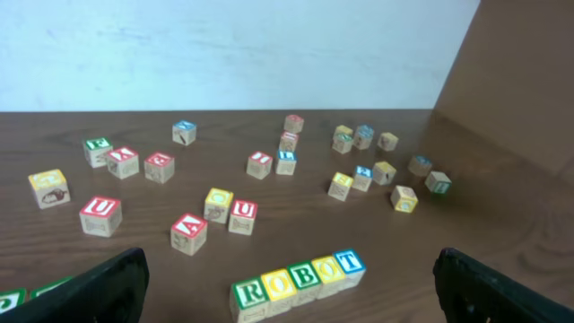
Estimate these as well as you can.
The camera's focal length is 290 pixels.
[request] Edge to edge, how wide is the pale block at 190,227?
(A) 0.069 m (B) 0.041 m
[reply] (B)
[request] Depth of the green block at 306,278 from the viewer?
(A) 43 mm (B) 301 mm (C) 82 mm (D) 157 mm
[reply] (B)
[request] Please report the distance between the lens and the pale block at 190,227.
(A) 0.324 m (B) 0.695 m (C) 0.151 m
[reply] (A)
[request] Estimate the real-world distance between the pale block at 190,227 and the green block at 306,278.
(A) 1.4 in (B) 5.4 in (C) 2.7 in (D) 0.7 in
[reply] (B)
